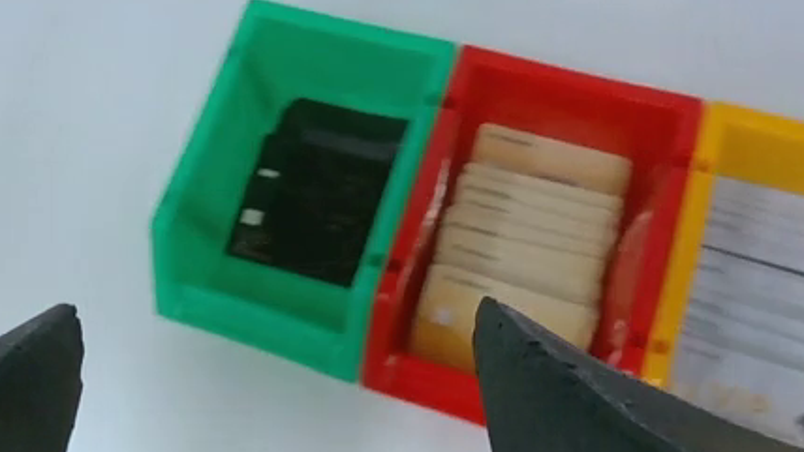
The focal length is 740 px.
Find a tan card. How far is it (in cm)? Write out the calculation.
Position in the image: (538, 156)
Edge pixels: (476, 140), (628, 179)
Span in the image = √((628 - 476)² + (179 - 140)²) = 157 px
Actual span ≈ 8.5 cm
Distance from the camera = focal length · actual span / span in the image = 740 · 8.5 / 157 = 40.1 cm
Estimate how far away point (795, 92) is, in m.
0.43
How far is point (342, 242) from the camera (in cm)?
43.7
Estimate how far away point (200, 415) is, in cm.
42.4
